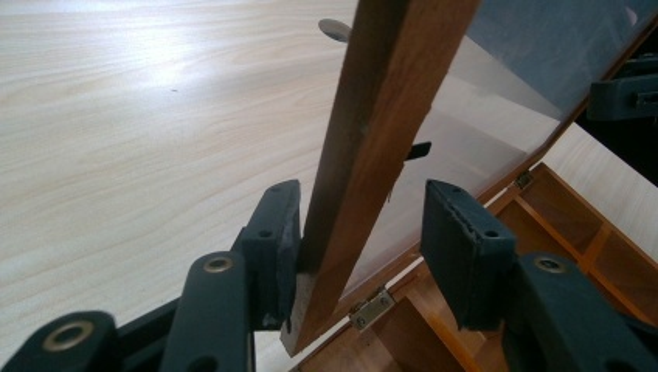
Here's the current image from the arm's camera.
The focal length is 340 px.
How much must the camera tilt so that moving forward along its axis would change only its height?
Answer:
41 deg
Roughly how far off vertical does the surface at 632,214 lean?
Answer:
90 deg
